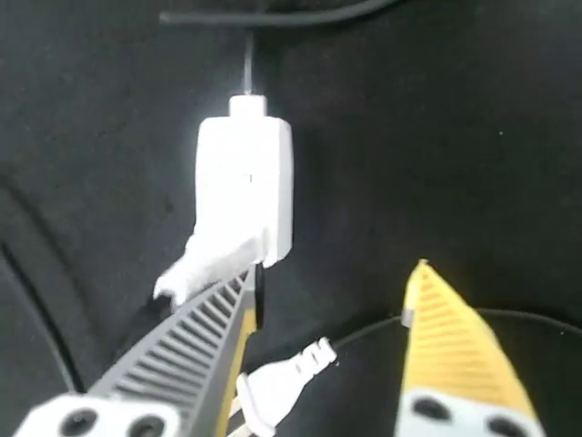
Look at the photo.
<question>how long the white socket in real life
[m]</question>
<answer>0.048</answer>
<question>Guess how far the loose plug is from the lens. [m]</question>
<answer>0.155</answer>
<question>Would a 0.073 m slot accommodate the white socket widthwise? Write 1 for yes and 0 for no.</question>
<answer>1</answer>
